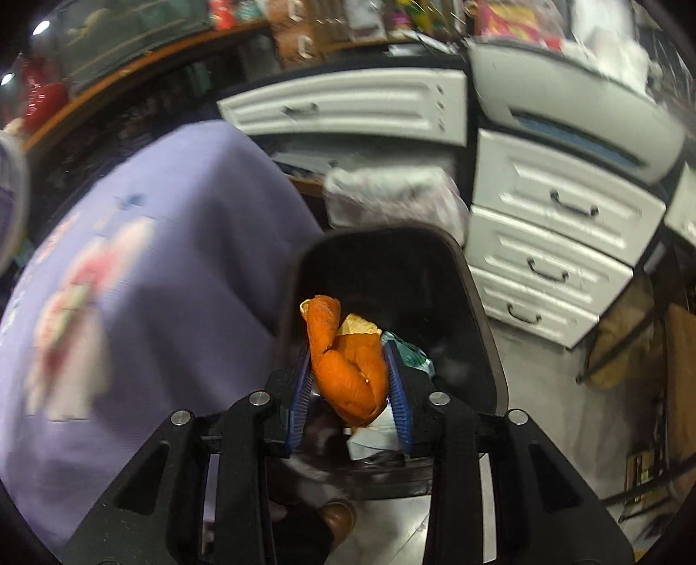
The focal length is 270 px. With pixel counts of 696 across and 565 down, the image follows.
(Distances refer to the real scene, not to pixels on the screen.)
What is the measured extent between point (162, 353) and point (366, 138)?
0.774 metres

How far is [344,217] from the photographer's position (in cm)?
72.8

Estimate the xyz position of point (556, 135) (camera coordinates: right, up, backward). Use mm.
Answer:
(347, 242, -293)

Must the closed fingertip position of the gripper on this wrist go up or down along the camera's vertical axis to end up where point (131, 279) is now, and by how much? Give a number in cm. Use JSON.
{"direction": "up", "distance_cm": 3.7}

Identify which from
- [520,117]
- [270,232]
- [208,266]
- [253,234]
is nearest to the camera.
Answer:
[208,266]

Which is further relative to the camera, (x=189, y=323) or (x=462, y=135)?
(x=462, y=135)

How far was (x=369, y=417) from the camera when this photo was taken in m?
0.092

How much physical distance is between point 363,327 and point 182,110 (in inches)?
68.90

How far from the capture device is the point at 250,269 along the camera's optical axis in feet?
0.820

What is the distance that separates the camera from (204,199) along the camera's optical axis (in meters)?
0.163

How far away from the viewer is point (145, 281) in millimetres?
114

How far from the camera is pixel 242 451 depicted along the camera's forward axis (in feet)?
0.176

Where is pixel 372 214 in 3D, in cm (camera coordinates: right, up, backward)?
(6.0, 16.6, -65.6)

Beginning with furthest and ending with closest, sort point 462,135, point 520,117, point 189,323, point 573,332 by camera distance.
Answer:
1. point 573,332
2. point 462,135
3. point 520,117
4. point 189,323

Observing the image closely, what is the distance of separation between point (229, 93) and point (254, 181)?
0.735 m

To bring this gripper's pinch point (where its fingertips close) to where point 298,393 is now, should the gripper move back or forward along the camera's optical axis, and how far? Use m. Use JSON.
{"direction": "back", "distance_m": 0.045}

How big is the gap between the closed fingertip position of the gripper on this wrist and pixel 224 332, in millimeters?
101

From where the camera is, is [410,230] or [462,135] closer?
[410,230]

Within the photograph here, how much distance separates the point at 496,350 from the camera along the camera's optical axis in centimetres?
21.2

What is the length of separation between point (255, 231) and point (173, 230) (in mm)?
118

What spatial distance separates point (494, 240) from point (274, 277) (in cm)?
49.2

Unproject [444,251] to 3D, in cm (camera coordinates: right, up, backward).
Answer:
(11.9, 3.5, -31.3)

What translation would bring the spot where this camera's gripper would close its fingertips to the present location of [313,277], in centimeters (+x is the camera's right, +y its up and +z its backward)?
(-4.9, 4.2, -24.0)

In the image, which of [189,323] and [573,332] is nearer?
[189,323]

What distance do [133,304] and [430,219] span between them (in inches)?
22.39

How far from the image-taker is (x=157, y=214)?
0.456 ft

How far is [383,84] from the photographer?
1.377 ft
